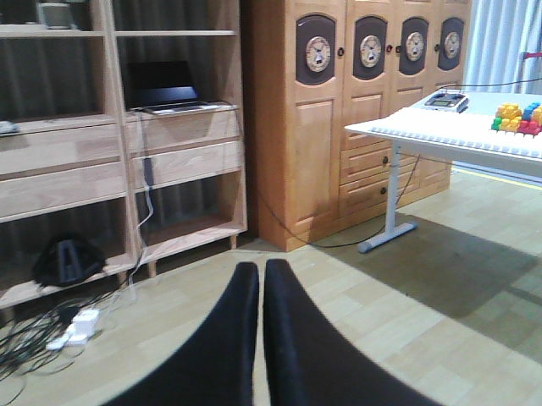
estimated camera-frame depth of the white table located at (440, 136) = 164 cm.
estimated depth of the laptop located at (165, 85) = 194 cm.
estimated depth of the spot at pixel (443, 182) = 298 cm.
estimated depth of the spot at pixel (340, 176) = 227 cm.
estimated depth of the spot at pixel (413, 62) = 244 cm.
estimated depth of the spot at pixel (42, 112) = 180 cm.
